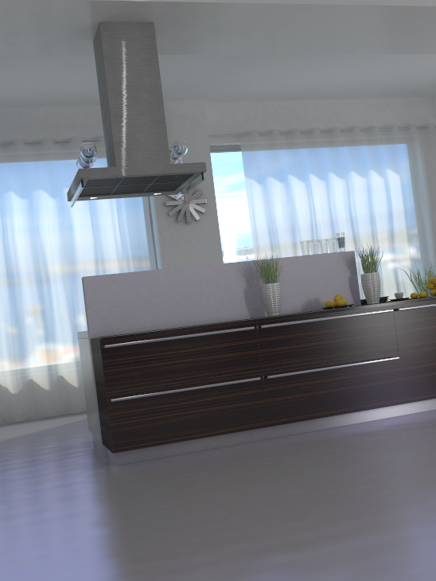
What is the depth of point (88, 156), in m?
5.32
